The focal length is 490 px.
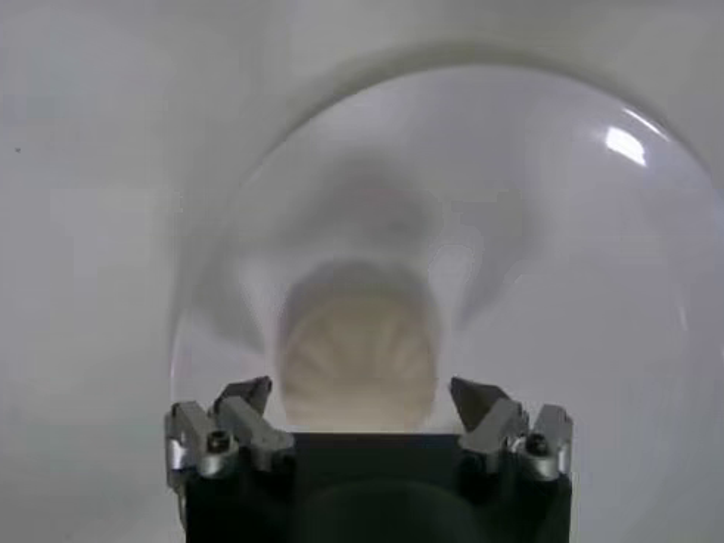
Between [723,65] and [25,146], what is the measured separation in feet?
1.282

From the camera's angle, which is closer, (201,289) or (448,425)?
(201,289)

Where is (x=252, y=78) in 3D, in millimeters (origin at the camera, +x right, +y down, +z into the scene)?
(-58, -101, 255)

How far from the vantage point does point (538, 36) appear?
28.0cm

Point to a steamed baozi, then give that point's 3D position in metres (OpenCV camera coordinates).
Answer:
[357,354], at (-0.003, 0.046, 0.269)

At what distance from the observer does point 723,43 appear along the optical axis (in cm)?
29.8

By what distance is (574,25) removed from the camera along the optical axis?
28.3 centimetres

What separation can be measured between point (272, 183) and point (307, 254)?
40 mm

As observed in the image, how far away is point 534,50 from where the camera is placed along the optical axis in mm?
279

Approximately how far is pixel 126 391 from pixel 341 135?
0.559 feet

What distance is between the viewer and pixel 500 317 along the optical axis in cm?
27.2

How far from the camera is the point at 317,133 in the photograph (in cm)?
23.5

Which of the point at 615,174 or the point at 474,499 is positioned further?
the point at 615,174

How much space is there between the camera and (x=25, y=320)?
23.8 cm

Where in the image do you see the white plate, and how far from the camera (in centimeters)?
[628,264], 27.9 centimeters

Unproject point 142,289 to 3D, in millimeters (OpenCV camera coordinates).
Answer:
(-114, 10, 247)

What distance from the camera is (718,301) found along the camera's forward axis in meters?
0.280

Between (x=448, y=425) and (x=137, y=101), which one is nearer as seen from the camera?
(x=137, y=101)

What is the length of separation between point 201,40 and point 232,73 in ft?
0.075
